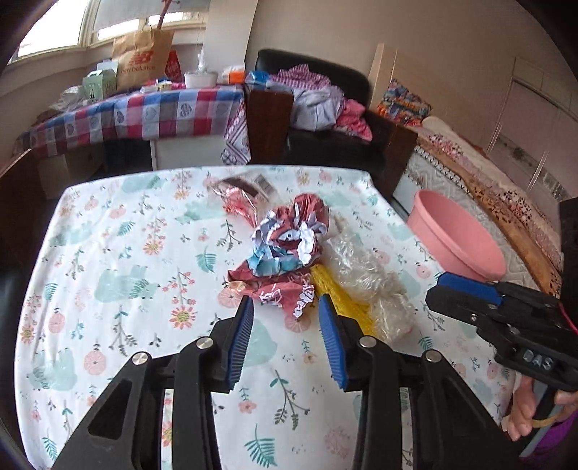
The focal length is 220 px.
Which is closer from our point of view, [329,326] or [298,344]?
[329,326]

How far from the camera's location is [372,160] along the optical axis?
40.69 inches

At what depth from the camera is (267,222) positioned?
0.187m

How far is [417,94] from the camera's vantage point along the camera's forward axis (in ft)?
4.147

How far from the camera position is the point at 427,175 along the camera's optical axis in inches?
38.79

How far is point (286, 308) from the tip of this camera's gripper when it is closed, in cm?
4.3

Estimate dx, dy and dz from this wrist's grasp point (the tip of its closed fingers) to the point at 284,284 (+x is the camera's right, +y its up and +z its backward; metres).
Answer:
(-0.002, 0.005, -0.038)

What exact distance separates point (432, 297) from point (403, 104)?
66.34 inches

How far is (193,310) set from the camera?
0.161 metres

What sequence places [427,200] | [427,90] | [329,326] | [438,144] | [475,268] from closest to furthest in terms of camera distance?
[329,326] < [475,268] < [427,200] < [438,144] < [427,90]

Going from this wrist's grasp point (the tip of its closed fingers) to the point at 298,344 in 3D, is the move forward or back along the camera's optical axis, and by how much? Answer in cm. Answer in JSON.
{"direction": "forward", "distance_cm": 2.9}

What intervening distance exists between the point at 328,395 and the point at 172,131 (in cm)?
97.7

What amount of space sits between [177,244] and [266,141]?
2.559 feet

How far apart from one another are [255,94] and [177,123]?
33.2cm

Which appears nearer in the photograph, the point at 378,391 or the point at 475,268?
the point at 378,391

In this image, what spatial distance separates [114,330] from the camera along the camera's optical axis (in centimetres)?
12.6

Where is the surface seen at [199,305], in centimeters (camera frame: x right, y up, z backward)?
(-7.1, -4.8, -16.5)

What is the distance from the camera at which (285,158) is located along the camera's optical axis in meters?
0.917

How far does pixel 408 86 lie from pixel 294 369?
194.5 centimetres

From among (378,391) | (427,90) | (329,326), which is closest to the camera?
(378,391)

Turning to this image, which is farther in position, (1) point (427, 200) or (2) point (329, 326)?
(1) point (427, 200)

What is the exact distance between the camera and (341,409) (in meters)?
0.125

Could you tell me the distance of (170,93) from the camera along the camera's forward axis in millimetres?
630

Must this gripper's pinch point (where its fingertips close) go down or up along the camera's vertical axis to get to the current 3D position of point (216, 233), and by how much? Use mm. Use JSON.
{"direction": "up", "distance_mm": 47}

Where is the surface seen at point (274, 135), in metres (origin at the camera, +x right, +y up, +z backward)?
(-0.057, 0.455, -0.840)

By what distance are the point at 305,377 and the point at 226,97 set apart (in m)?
0.922

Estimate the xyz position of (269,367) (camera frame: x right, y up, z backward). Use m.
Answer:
(-0.013, -0.087, -0.142)
